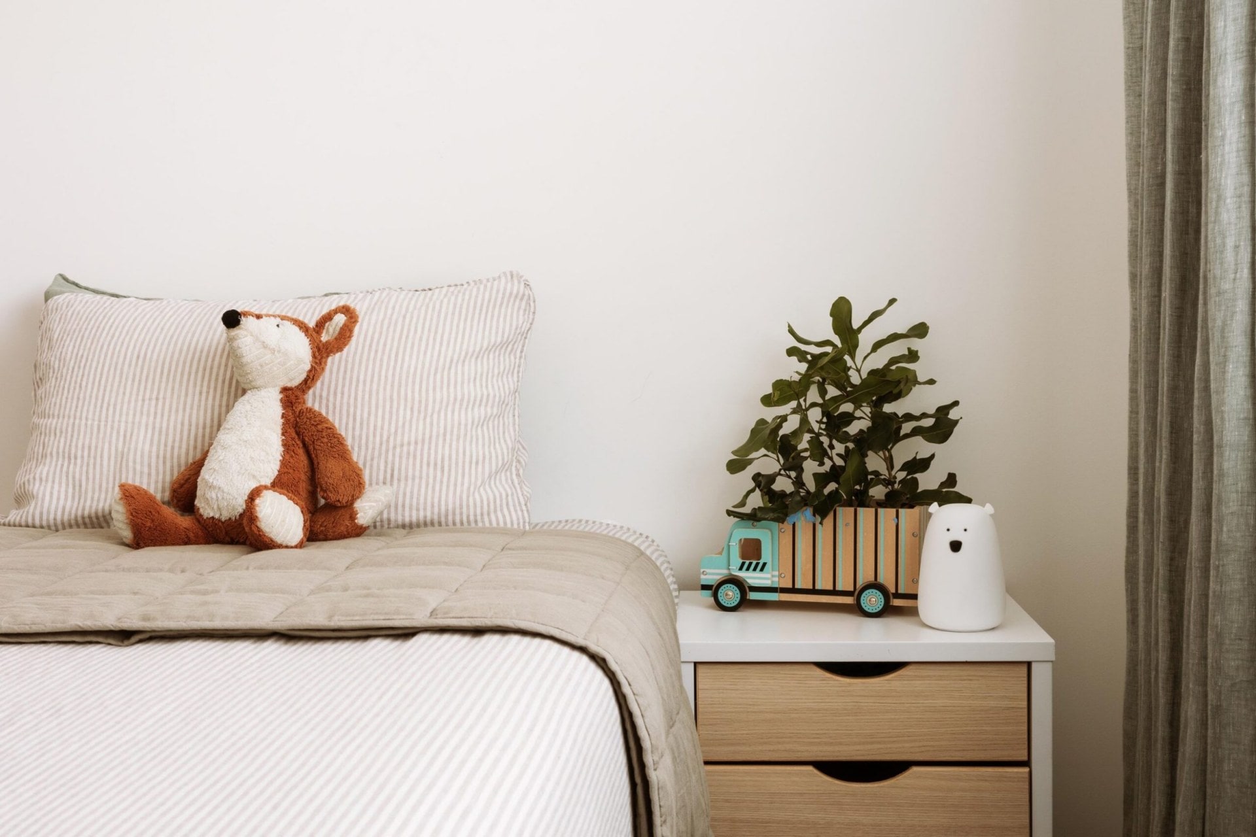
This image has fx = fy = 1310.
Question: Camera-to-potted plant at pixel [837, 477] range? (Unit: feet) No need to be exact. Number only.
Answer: 5

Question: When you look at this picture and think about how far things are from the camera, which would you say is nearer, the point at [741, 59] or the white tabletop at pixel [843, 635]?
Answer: white tabletop at pixel [843, 635]

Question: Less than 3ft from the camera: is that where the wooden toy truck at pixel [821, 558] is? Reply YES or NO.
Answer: NO

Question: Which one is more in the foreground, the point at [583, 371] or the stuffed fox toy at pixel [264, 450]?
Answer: stuffed fox toy at pixel [264, 450]

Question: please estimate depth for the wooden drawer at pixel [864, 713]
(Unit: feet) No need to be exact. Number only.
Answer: 5

